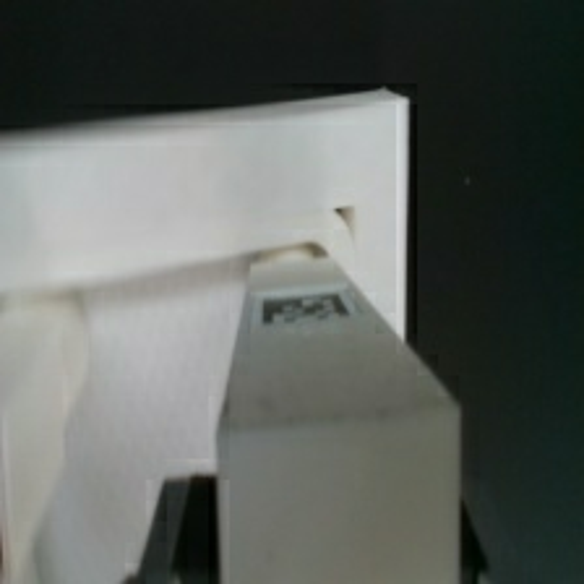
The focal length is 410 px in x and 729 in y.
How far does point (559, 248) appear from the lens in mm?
202

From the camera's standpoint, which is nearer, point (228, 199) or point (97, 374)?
point (228, 199)

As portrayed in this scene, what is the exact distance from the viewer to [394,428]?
6.4cm

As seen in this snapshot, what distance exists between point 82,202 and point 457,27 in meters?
0.154

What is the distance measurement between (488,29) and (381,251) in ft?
0.249

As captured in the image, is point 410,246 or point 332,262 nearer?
point 332,262

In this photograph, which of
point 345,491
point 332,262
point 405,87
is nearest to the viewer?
point 345,491

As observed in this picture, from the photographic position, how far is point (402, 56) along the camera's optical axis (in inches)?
6.95

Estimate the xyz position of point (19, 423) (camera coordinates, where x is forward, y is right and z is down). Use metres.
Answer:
(0.121, -0.081, 0.022)

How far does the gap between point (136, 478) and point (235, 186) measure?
9.8 centimetres

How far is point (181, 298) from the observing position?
0.593ft

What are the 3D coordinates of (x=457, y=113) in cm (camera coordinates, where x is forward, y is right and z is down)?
(18.4, 7.2, -4.4)

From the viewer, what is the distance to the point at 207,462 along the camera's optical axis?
7.75 inches

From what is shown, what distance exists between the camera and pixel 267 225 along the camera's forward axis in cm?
15.4

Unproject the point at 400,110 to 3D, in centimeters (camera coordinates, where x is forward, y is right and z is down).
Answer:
(15.3, 3.9, -3.7)

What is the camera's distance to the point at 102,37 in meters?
0.161

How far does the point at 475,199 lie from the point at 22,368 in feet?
0.606

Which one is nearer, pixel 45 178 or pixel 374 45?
pixel 45 178

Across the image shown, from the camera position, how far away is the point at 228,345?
188 mm

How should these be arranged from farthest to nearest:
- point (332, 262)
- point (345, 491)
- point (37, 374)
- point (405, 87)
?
point (405, 87)
point (332, 262)
point (37, 374)
point (345, 491)

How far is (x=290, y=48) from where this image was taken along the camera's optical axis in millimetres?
171

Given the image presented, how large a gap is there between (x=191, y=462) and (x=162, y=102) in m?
0.093

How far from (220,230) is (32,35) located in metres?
0.085
